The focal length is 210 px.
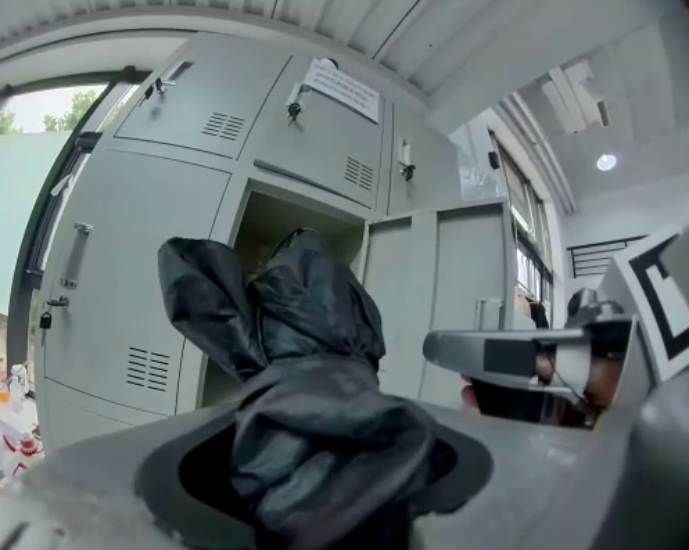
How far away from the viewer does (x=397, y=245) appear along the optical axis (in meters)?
0.381

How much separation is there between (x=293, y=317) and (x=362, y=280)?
1.013ft

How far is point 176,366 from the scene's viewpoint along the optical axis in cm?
23.1

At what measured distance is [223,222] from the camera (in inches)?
11.63

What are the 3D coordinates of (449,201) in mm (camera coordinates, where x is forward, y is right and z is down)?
(580, 309, -213)

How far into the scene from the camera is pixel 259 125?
0.344 m

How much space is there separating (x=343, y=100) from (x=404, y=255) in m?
0.417

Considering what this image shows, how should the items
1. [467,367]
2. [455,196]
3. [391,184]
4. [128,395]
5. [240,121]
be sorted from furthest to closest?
[455,196] > [391,184] > [240,121] > [128,395] > [467,367]

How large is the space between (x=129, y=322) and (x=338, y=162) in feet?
1.551

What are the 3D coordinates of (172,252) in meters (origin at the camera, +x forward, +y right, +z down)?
(0.078, -0.079, -0.012)

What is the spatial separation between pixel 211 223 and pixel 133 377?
0.272 m

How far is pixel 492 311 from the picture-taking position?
0.254 meters

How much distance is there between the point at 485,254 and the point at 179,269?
0.345 meters

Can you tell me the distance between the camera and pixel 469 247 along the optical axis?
0.302 m

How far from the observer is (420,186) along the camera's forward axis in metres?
0.525

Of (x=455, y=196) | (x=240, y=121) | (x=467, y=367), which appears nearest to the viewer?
(x=467, y=367)

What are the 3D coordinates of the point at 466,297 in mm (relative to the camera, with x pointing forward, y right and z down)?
(285, 175, 29)

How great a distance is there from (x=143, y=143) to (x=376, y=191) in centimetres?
47.0

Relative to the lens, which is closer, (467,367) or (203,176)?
(467,367)

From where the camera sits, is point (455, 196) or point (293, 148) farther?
point (455, 196)

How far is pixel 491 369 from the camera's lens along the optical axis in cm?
10.5

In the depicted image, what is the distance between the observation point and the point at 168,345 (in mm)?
230

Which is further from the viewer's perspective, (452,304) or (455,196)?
(455,196)
